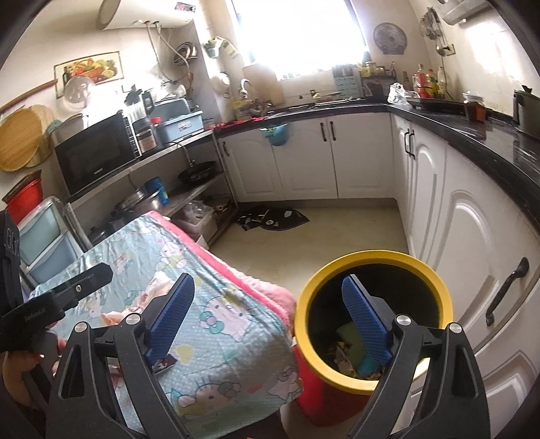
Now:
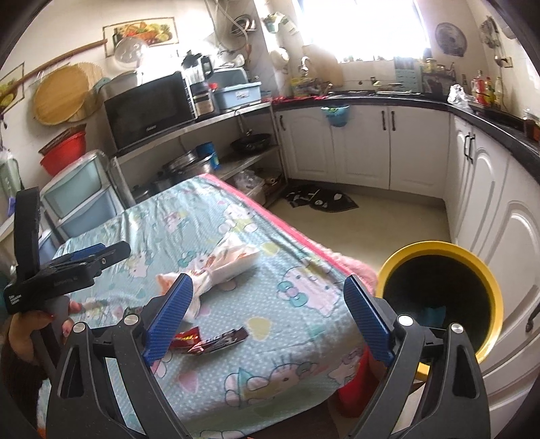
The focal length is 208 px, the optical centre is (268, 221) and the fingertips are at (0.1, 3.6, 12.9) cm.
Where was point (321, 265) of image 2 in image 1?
[236, 293]
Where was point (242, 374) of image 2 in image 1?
[173, 393]
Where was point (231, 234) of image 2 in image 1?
[159, 272]
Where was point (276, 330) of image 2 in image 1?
[198, 355]
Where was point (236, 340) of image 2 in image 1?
[167, 365]
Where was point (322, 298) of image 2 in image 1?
[236, 325]
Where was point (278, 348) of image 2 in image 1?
[199, 371]
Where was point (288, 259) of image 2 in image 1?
[209, 291]
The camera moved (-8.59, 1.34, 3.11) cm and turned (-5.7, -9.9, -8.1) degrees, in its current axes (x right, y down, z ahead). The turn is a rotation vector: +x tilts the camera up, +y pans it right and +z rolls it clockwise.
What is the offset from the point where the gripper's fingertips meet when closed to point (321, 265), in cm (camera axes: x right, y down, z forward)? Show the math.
Same point in image 1: (236, 293)
Lens distortion: too large to triangulate
Estimated depth ≈ 28.9 cm
Right of the camera ≈ 7.7 cm
Down from the camera ≈ 6.3 cm
From the fingertips = (right, down, depth) - fingertips = (7.7, 6.3, 28.9) - (0.1, 3.6, 12.9) = (7.6, 2.7, 16.0) cm
Between the fingers? no
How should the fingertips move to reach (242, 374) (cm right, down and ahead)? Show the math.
Same point in image 1: (173, 393)
Lens distortion: too large to triangulate
Estimated depth ≈ 18.2 cm
Right of the camera ≈ -2.9 cm
Down from the camera ≈ 16.9 cm
From the fingertips = (right, down, depth) - fingertips = (-2.9, 16.9, 18.2) - (0.1, 3.6, 12.9) = (-3.0, 13.3, 5.3) cm
Between the fingers? no
